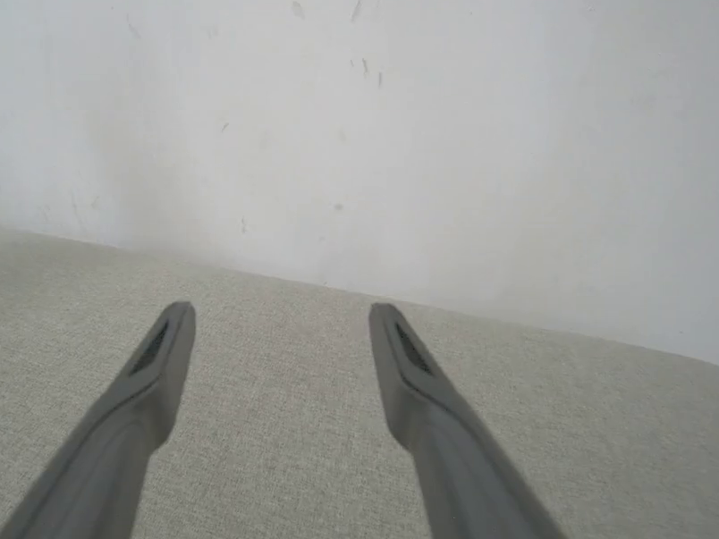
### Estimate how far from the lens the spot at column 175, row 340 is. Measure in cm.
9

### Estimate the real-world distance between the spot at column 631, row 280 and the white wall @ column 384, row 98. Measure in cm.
36

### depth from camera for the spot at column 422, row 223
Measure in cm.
56

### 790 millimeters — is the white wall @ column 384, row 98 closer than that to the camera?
yep

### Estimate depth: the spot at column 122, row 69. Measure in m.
0.50

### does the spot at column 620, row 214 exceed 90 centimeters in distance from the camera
nope

